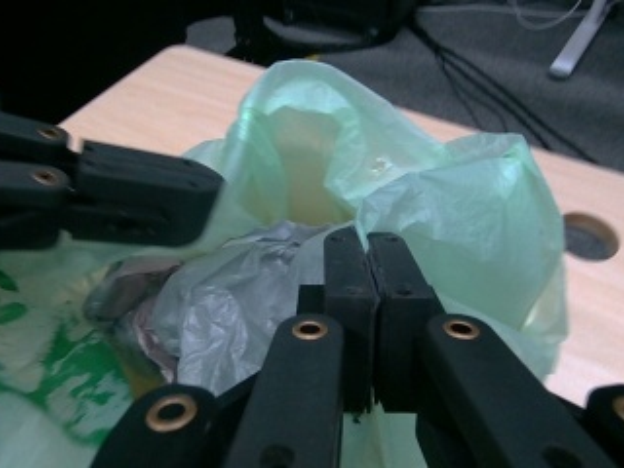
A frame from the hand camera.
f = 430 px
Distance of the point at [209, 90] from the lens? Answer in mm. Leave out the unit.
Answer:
512
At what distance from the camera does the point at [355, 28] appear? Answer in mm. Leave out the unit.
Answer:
1687
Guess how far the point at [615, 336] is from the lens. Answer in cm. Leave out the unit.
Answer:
29
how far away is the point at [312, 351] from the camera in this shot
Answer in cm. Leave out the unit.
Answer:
7
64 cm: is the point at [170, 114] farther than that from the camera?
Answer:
no
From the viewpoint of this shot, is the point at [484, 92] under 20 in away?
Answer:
no
